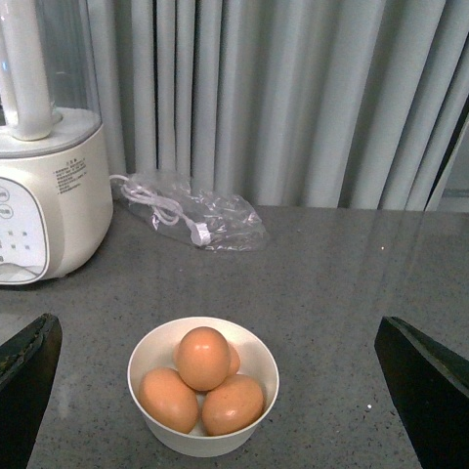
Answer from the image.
Would a photo of the round white bowl located at (152,352) taken from the same distance as one of the tan-brown egg located at (202,356) show it larger?
[A] no
[B] yes
=> B
Left or right: which direction should I push the round white bowl located at (152,352) to widen its gap from the photo's centre line?
[A] left
[B] right
=> A
Should a claim that the round white bowl located at (152,352) takes up more space than the tan-brown egg located at (202,356) be corrected?
[A] no
[B] yes
=> A
